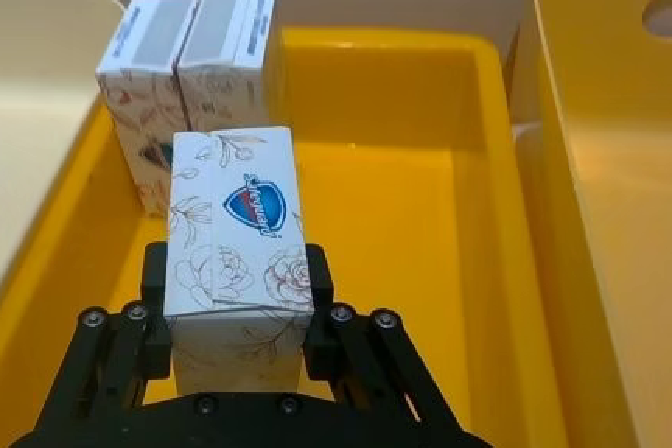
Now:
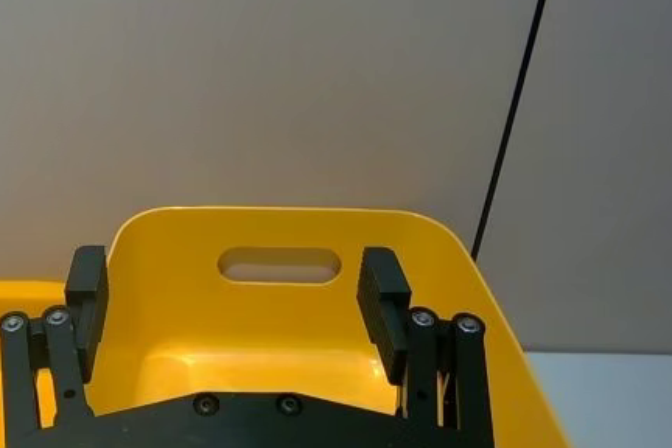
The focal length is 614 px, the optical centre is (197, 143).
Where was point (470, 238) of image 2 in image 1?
out of view
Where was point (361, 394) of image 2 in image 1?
out of view
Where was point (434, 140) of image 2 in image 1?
out of view
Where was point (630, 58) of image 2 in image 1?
out of view
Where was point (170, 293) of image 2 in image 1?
[556, 53]
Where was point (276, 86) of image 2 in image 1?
out of view
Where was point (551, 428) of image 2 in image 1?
out of view
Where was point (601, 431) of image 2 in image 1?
out of view
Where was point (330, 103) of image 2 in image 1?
out of view
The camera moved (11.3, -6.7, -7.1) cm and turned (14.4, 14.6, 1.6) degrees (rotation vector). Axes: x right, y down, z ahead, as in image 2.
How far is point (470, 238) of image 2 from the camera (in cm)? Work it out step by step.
In image 1: out of view, so can't triangulate
Estimated depth ~ 38.6 cm
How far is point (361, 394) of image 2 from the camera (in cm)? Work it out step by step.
In image 1: out of view, so can't triangulate
Estimated depth ~ 40.1 cm
